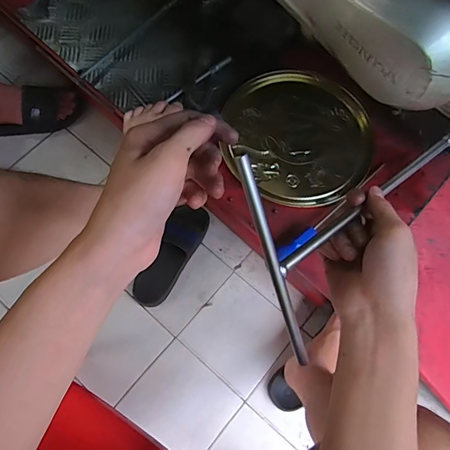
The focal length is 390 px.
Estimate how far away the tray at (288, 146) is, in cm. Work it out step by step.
Opposite edges: (223, 118), (369, 118)
Physical size ≈ 24.8 cm
Size in pixels = 369 - 223 = 146 px
Distance from the camera = focal length × physical size / size in pixels = 390 × 24.8 / 146 = 66.2 cm
